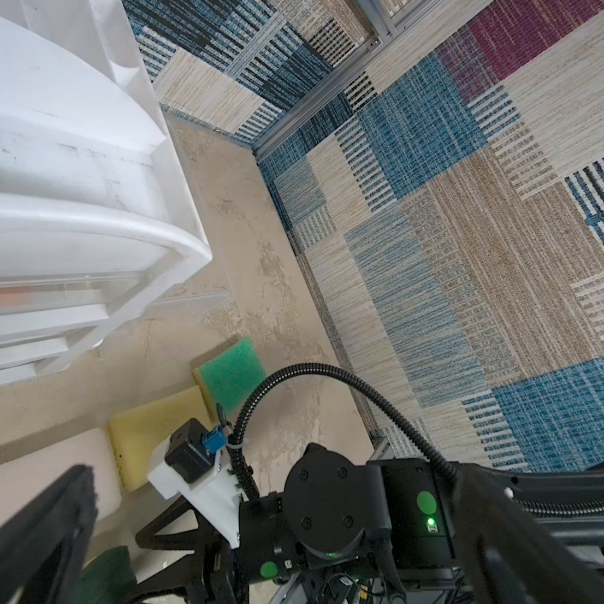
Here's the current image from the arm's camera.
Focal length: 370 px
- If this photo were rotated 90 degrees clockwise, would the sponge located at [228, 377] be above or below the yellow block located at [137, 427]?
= below
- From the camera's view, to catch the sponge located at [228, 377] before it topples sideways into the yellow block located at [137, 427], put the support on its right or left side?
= left
